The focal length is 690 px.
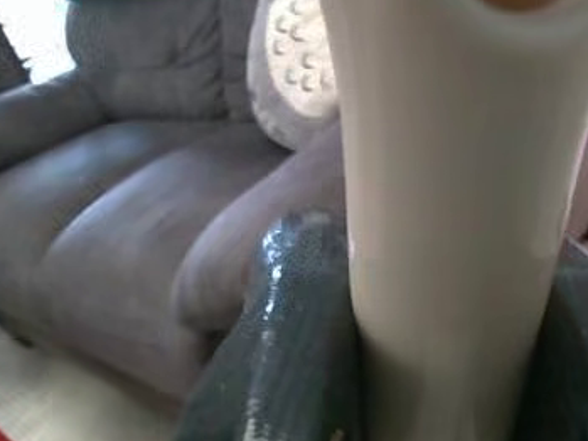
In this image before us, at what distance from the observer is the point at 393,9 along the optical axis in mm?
74

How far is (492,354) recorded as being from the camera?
68 millimetres

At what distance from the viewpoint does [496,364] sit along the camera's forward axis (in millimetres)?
70

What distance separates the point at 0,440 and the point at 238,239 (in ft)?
1.90

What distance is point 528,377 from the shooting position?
7.6 centimetres

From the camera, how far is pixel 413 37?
74 millimetres

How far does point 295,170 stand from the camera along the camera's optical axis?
842mm

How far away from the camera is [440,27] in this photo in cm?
7.3

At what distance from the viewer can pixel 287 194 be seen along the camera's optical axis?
805 millimetres

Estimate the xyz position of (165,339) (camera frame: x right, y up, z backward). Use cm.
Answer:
(-16.3, -15.3, -92.1)

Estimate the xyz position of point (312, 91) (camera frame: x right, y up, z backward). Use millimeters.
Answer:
(29, 198, -1048)

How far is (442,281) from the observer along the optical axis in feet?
0.20

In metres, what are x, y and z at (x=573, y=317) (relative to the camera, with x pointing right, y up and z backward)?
(0.030, -0.010, -0.071)
